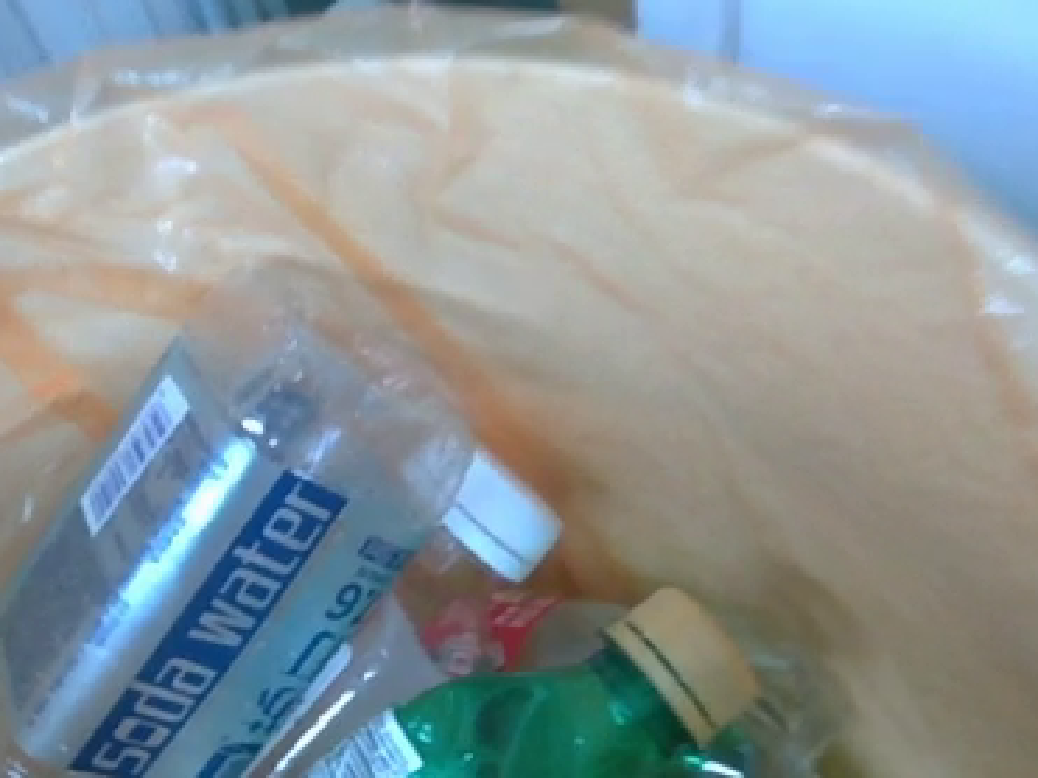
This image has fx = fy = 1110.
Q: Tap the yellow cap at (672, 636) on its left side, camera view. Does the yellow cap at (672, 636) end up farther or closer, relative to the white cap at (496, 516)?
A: farther
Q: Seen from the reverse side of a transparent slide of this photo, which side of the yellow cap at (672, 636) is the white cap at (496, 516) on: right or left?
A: right
